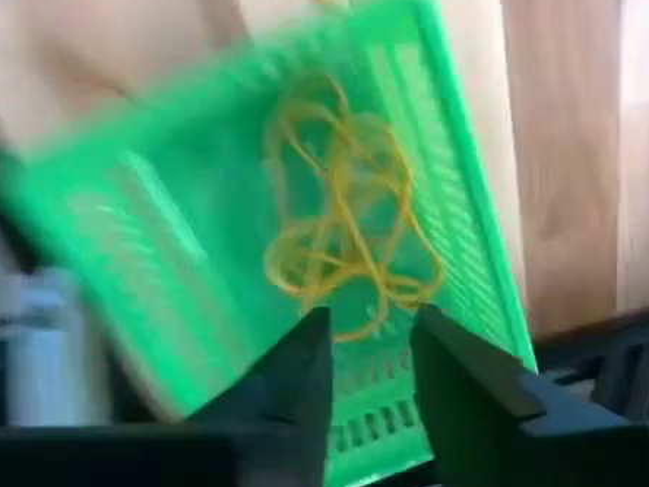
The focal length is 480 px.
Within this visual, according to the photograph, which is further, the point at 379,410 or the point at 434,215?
the point at 379,410

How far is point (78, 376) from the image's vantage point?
180 mm

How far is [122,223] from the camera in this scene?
154 millimetres

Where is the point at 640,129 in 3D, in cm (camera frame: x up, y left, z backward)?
(4.6, -12.7, -18.6)

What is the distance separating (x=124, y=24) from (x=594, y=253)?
0.207 meters

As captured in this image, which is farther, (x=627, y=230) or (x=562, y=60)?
(x=627, y=230)

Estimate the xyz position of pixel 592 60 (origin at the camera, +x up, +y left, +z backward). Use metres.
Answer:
(0.068, -0.099, -0.173)

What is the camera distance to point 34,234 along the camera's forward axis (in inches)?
7.05

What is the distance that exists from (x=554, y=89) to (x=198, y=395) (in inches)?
6.67

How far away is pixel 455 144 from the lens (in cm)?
12.3

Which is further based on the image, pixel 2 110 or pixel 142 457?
pixel 2 110

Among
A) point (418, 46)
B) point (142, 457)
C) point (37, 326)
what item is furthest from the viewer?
point (37, 326)

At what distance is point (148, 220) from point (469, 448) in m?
0.134

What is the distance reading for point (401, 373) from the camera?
0.203 meters

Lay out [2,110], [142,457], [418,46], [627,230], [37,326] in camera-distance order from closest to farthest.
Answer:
[142,457], [418,46], [2,110], [37,326], [627,230]

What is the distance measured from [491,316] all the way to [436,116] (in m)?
0.073

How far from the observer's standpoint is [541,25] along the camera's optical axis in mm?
166

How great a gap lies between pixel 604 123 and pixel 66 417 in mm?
229

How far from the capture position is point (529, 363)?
0.512 feet

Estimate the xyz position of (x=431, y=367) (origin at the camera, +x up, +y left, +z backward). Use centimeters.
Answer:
(-2.3, -2.0, -8.6)

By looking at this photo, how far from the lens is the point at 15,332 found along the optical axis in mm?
182

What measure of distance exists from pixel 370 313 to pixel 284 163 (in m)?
0.075

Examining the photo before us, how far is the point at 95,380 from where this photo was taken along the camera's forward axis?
0.196 meters
